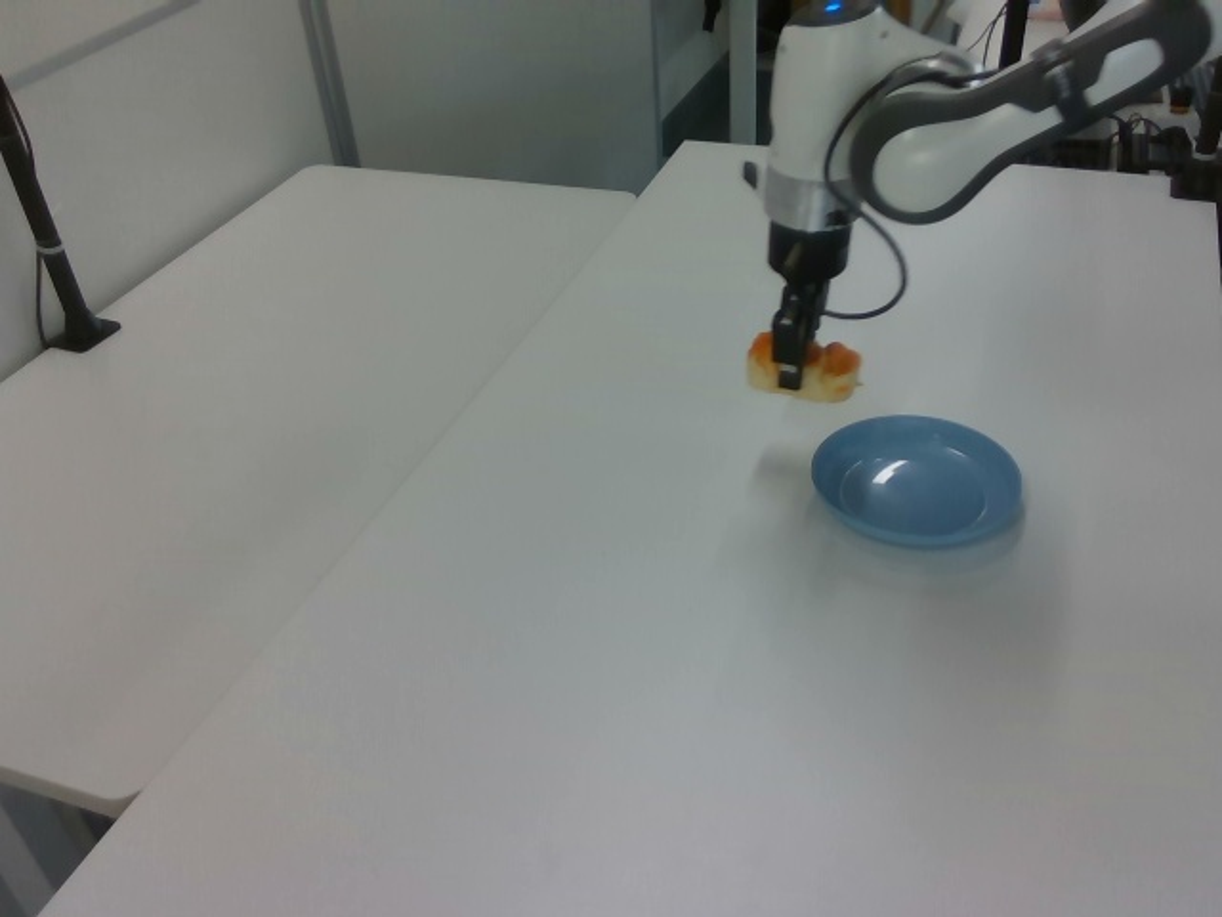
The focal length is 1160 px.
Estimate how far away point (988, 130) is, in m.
0.844
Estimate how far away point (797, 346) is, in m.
1.068
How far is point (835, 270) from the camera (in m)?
1.050
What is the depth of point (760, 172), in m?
1.038
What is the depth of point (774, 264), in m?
1.061
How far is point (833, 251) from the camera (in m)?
1.036
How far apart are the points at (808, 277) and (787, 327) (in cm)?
4.8
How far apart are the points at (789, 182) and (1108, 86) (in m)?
0.266
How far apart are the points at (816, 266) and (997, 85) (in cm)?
24.6
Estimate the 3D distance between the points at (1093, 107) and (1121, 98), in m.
0.019
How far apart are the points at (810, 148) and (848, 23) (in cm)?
10.3
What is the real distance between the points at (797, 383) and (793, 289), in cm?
10.9
